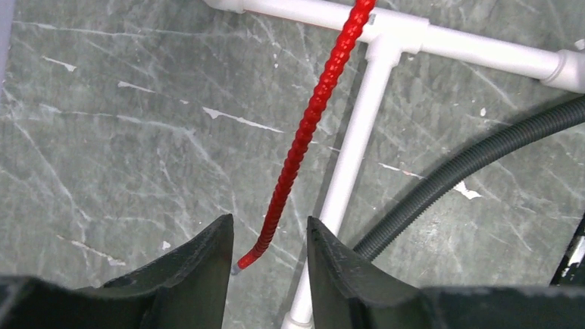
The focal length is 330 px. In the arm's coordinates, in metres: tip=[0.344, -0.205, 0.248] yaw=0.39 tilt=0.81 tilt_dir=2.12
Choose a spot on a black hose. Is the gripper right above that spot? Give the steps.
Black hose: at (584, 109)
Spot straight below the gripper: (313, 181)
Gap right in the image ≈ 0.258 m
Gap up in the image ≈ 0.076 m
Image right, in the arm's axes = (cos(yaw), sin(yaw)) = (cos(0.39), sin(0.39)) = (0.925, 0.380)
Image up, in the arm's axes = (-sin(yaw), cos(yaw)) = (-0.380, 0.925)
Move = gap right × image right + gap up × image up = 0.258 × (0.925, 0.380) + 0.076 × (-0.380, 0.925) = (0.210, 0.168) m
Goal = tip + move = (0.344, -0.205) + (0.210, 0.168) = (0.554, -0.037) m
Length of the move = √(0.210² + 0.168²) = 0.269 m
Lined up (within 0.02 m)? 0.269 ≥ 0.02, so no
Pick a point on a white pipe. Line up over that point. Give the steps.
White pipe: at (383, 53)
Spot straight below the gripper: (313, 181)
Gap right in the image ≈ 0.070 m
Gap up in the image ≈ 0.130 m
Image right, in the arm's axes = (cos(yaw), sin(yaw)) = (cos(0.39), sin(0.39)) = (0.925, 0.380)
Image up, in the arm's axes = (-sin(yaw), cos(yaw)) = (-0.380, 0.925)
Move = gap right × image right + gap up × image up = 0.070 × (0.925, 0.380) + 0.130 × (-0.380, 0.925) = (0.015, 0.147) m
Goal = tip + move = (0.344, -0.205) + (0.015, 0.147) = (0.359, -0.058) m
Length of the move = √(0.015² + 0.147²) = 0.148 m
Lined up before moving (within 0.02 m)? 0.148 ≥ 0.02, so no
